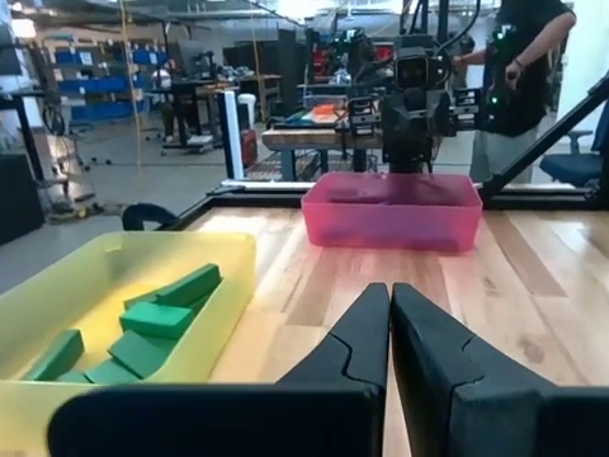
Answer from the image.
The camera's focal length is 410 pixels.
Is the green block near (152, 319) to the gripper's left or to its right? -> Left
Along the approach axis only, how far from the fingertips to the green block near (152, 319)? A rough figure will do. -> Approx. 23 cm
